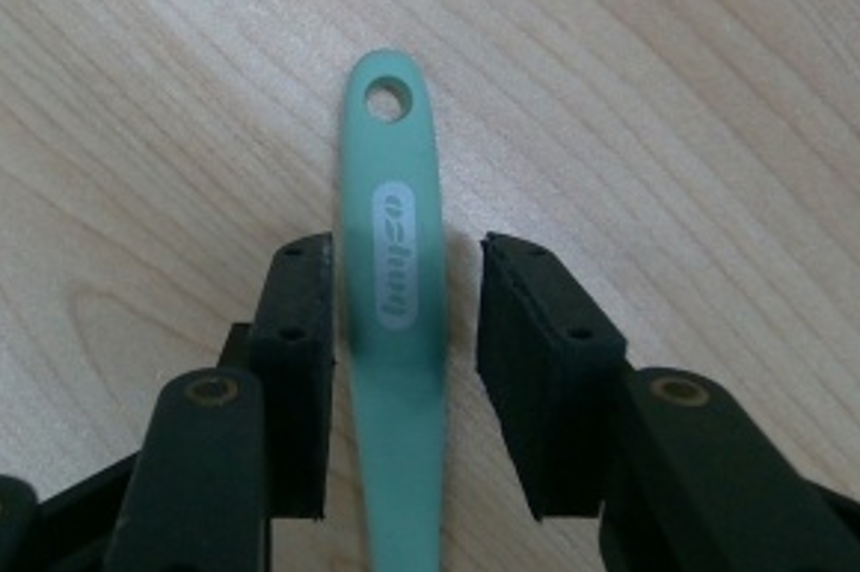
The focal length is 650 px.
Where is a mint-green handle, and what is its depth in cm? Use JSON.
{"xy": [392, 205], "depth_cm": 10.7}
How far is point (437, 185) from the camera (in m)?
0.110
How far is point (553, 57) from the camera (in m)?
0.114
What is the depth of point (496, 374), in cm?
8.9
